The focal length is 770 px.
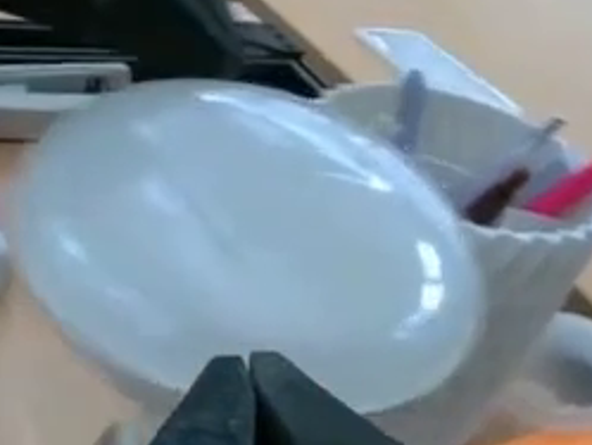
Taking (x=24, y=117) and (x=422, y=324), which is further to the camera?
(x=24, y=117)

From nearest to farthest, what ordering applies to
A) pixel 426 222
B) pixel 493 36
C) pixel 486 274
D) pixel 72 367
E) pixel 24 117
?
pixel 426 222 → pixel 486 274 → pixel 72 367 → pixel 24 117 → pixel 493 36

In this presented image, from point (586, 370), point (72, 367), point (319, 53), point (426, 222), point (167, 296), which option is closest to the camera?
point (167, 296)

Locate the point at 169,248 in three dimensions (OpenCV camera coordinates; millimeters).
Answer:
(-22, 5, 132)

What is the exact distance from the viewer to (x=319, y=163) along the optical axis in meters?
0.155

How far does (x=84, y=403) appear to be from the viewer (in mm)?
311

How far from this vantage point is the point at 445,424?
316mm

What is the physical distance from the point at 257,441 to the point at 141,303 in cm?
4.6

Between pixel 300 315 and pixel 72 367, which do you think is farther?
pixel 72 367

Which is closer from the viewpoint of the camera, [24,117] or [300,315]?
[300,315]

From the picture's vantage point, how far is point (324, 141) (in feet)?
0.524

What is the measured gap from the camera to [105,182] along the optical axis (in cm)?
13.7

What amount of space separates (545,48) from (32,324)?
72.8 centimetres

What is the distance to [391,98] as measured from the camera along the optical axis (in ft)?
1.092

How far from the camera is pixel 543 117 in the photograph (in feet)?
2.393

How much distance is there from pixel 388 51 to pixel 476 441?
1.637 ft

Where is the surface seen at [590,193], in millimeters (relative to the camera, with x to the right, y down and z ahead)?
(109, -10, 312)

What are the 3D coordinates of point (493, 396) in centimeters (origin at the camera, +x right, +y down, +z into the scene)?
(7.7, 7.0, 31.9)

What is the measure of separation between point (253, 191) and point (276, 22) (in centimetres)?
68.4

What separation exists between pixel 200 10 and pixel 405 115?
0.519 ft

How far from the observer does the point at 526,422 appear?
0.364 metres

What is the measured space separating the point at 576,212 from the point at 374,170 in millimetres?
181

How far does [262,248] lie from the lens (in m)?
0.139
